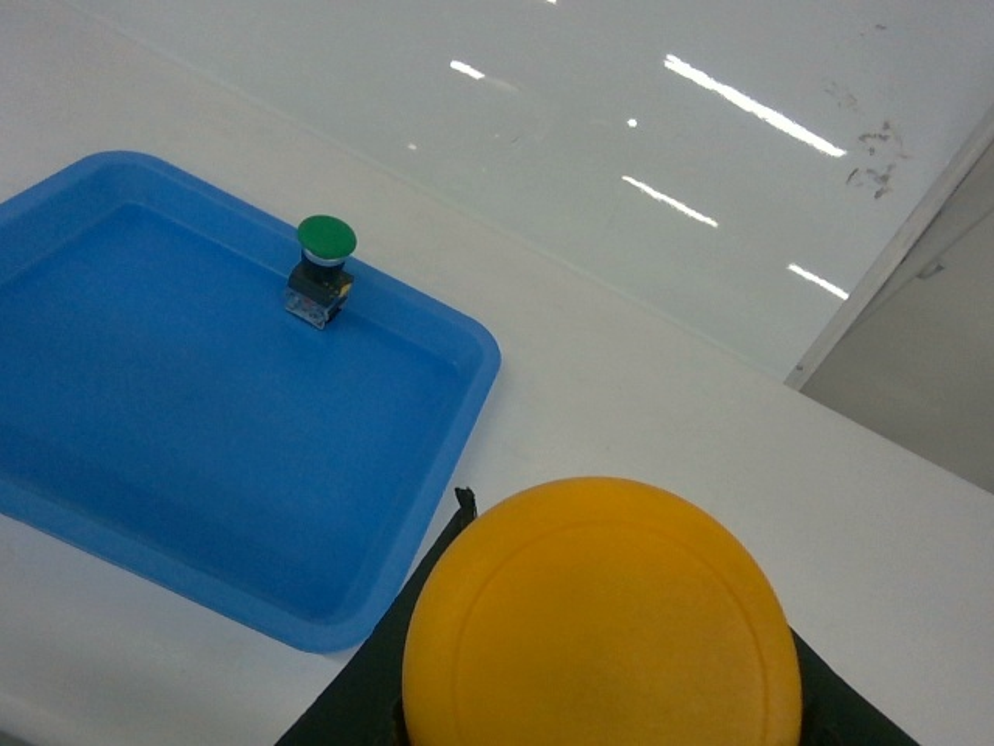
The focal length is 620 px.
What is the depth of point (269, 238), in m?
0.454
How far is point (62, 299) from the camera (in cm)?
39.3
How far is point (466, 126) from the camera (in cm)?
57.9
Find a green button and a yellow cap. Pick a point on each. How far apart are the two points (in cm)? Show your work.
Green button: pixel (326, 237), depth ≈ 40.1 cm
Yellow cap: pixel (592, 614), depth ≈ 6.3 cm
Offset in the image plane ≈ 17.3 cm
Depth offset = 40.1 - 6.3 = 33.8 cm
Distance = sqrt(offset in the image plane^2 + depth offset^2) = sqrt(17.3^2 + 33.8^2) = 38.0 cm
